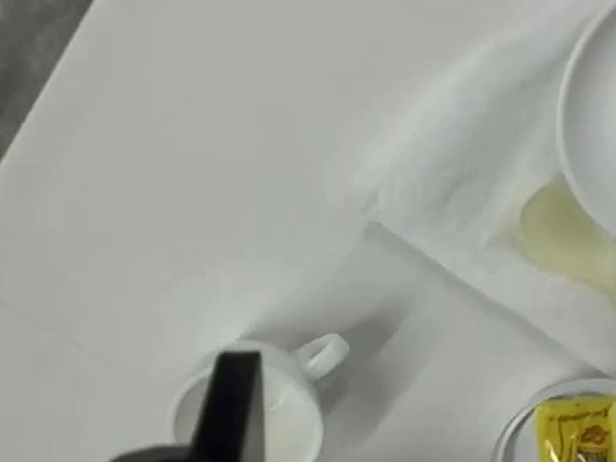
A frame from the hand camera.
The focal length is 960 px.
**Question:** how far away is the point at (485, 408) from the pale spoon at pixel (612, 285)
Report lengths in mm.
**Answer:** about 83mm

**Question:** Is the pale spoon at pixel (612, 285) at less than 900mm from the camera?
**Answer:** yes

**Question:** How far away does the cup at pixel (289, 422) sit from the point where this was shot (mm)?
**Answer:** about 412mm

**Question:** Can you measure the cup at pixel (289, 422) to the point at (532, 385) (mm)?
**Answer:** about 112mm

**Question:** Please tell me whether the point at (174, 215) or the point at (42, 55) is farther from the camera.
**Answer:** the point at (42, 55)

